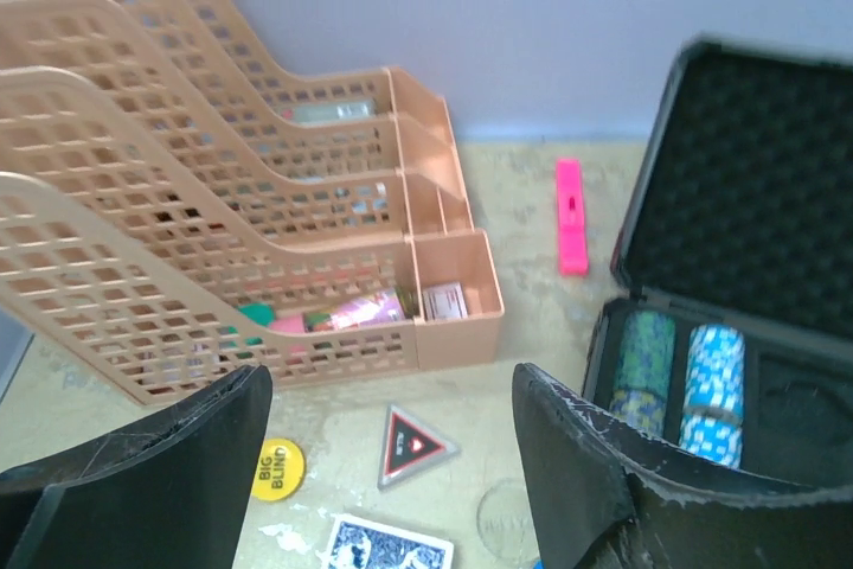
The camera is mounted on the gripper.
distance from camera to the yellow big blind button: 42 cm
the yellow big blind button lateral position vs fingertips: left: 10 cm
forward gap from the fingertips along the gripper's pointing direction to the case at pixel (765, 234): 23 cm
